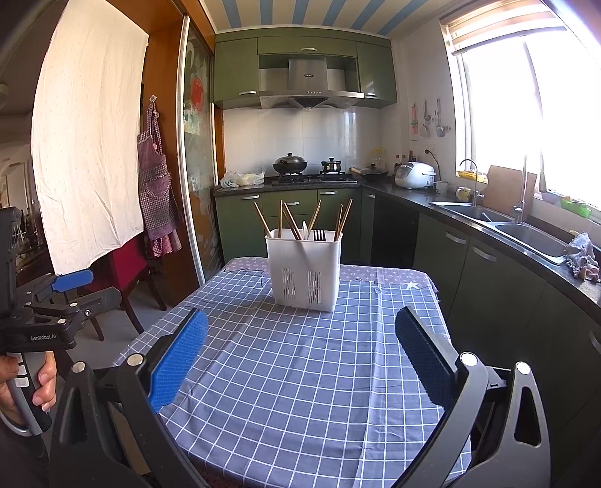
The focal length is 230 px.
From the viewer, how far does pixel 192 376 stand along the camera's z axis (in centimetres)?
30.5

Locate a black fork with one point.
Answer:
(319,235)

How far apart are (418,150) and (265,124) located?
1.517m

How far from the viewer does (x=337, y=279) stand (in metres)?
0.440

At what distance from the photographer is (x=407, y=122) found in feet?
5.910

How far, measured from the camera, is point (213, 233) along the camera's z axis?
6.107 feet

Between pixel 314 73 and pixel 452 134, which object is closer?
pixel 452 134

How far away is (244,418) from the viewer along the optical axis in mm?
243

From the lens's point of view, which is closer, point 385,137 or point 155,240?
point 155,240

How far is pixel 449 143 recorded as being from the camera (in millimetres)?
1353

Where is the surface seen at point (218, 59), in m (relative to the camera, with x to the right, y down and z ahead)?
(-0.735, -1.714, 1.492)

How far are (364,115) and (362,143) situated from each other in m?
0.334

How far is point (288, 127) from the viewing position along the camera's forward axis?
7.081 ft

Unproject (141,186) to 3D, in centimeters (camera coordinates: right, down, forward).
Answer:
(-96.1, -37.5, 113.9)

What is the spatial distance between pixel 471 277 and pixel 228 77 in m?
2.264

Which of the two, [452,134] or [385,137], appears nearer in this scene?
[452,134]

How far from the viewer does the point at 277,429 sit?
0.751 feet

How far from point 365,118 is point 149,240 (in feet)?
7.788
